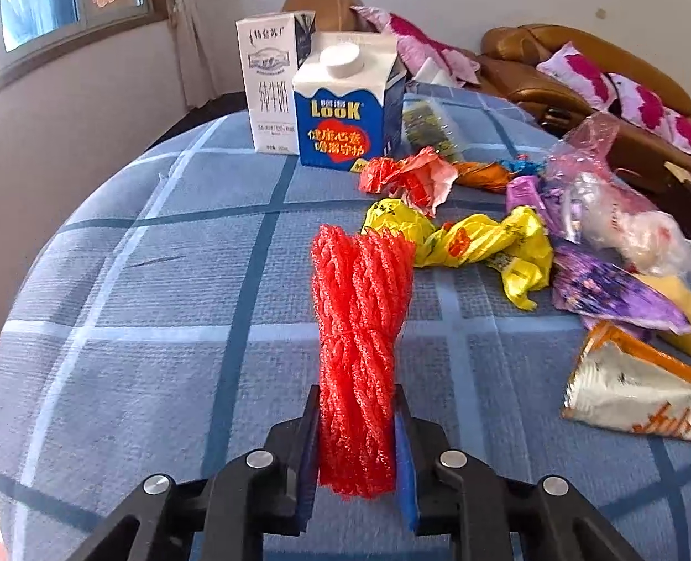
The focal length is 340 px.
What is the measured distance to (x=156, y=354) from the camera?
0.501ft

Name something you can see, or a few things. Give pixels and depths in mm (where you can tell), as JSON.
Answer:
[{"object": "red foam net sleeve", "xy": [360, 308]}, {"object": "blue checked tablecloth", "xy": [132, 335], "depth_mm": 160}]

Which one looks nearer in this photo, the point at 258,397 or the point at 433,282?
the point at 258,397

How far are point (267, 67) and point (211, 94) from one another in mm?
2339

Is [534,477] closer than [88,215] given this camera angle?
Yes

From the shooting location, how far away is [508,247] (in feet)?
0.555

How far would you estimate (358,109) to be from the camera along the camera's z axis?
0.228 m

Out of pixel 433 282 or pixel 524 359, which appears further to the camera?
pixel 433 282

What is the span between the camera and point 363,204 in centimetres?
23.3

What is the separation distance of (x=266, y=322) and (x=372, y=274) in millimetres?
66

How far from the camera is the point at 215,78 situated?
6.628ft

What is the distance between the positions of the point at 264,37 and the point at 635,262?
0.314 meters

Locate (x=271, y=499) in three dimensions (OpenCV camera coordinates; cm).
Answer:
(-1.7, 4.8, 6.4)

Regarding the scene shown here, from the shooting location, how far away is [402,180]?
0.217 metres

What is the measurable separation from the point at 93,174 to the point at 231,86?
1286mm

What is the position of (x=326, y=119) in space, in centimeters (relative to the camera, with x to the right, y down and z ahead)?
(-1.5, -12.4, 24.1)

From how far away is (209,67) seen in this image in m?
1.903

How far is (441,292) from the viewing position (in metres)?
0.176
